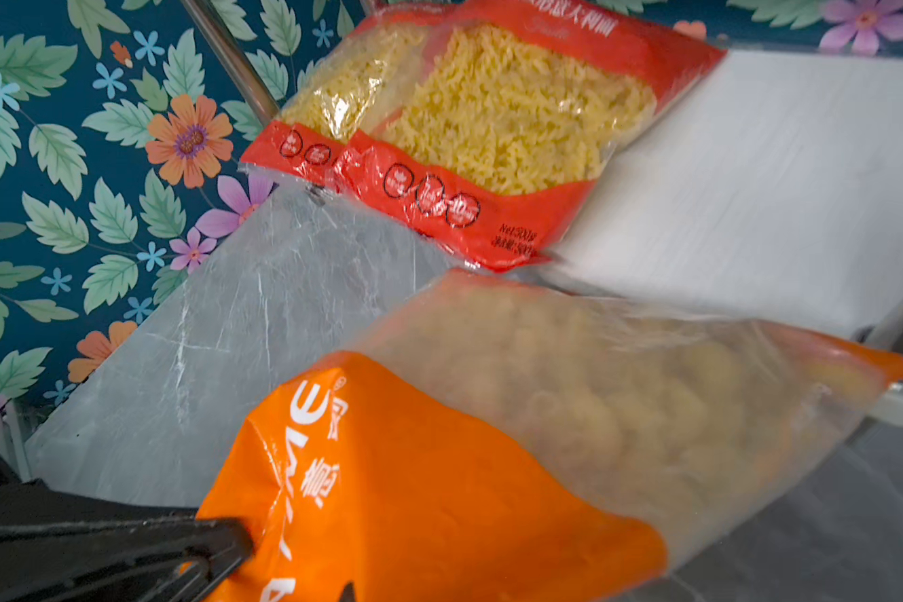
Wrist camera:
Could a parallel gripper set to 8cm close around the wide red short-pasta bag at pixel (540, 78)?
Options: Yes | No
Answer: No
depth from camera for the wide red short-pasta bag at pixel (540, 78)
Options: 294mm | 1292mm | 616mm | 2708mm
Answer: 294mm
